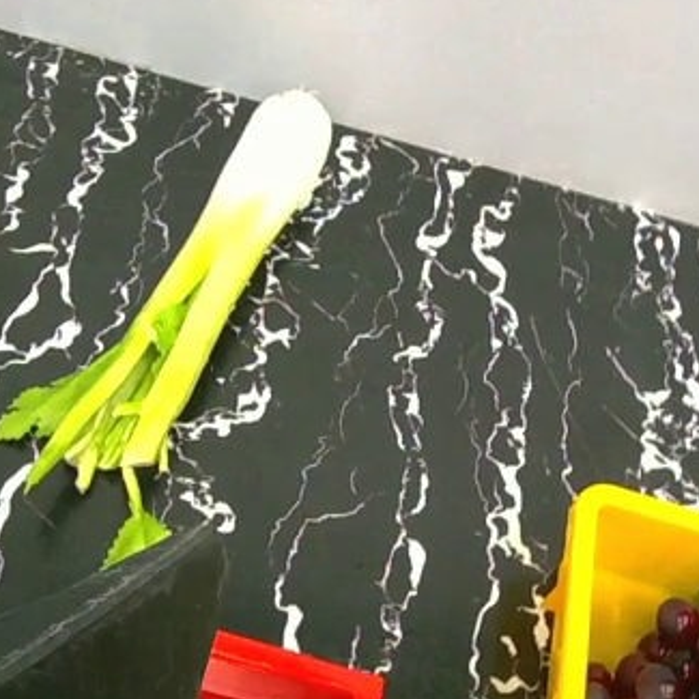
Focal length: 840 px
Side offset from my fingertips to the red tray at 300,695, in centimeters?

Should be 6.5 centimeters left.

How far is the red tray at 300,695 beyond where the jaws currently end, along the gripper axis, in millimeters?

52 millimeters in the pointing direction.

